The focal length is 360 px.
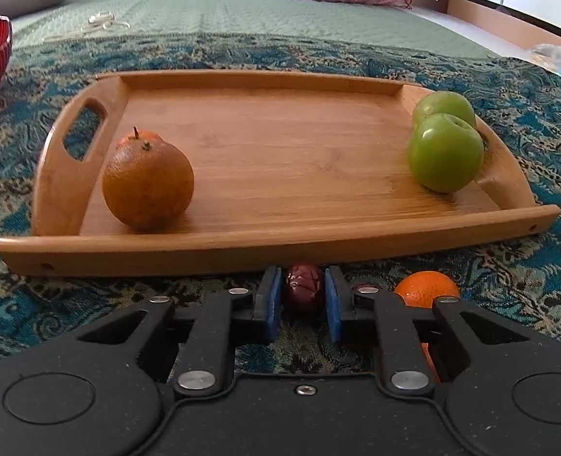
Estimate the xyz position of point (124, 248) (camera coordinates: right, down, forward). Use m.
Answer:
(-0.075, 0.011, 0.164)

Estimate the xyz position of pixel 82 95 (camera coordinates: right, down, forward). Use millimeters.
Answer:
(-167, -104, 255)

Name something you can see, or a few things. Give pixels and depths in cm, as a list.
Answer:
- wooden tray (287, 162): 26.4 cm
- orange mandarin (427, 288): 15.4 cm
- dark red date (304, 285): 14.8 cm

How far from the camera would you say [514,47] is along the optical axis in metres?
0.978

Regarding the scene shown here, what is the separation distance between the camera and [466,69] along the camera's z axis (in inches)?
23.25

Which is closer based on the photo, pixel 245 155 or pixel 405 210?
pixel 405 210

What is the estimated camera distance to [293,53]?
504mm

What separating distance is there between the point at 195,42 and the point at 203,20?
0.230 meters

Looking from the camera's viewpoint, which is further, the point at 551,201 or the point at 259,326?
the point at 551,201

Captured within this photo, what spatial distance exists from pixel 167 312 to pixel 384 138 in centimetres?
27.1

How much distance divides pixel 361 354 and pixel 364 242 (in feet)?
0.197

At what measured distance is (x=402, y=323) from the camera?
0.085 meters

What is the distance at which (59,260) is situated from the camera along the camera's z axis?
0.523 feet

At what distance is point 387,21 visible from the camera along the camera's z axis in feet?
3.000

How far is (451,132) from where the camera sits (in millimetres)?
223

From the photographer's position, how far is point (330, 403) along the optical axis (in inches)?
2.31

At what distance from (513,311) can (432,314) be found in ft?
0.424
